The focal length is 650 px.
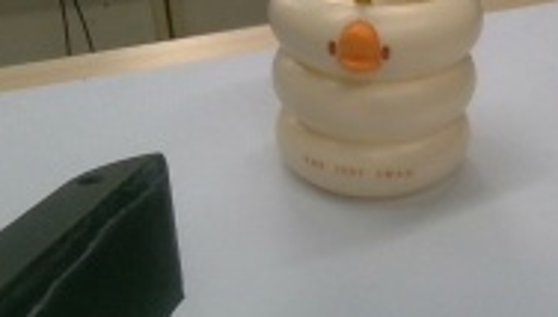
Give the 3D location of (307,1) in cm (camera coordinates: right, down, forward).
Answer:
(1.3, -6.9, 28.2)

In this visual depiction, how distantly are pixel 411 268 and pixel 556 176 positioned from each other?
11.0cm

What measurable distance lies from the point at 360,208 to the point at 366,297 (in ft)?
0.20

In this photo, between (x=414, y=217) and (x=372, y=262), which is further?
(x=414, y=217)

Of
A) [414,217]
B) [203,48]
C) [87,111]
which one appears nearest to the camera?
[414,217]

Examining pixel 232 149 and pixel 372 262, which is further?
pixel 232 149

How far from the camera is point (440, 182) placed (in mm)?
328

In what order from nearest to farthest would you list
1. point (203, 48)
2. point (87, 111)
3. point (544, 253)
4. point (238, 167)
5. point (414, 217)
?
point (544, 253)
point (414, 217)
point (238, 167)
point (87, 111)
point (203, 48)

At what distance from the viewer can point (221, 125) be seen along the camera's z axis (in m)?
0.39

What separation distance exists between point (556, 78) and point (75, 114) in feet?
1.02

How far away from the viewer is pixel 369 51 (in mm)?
266

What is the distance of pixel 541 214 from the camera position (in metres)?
0.30

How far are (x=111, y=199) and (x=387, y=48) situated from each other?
20.2cm

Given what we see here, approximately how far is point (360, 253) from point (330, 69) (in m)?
0.08

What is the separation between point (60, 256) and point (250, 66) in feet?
1.28

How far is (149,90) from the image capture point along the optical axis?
0.43 m

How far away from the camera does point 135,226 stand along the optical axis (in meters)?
0.08

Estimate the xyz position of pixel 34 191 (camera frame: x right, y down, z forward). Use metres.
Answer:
(-0.116, 0.015, 0.347)

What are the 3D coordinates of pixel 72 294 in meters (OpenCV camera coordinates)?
(-0.020, 0.014, 0.073)

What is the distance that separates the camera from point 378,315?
0.26 m

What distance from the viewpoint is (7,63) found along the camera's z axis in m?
1.48

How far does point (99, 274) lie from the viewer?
0.253ft
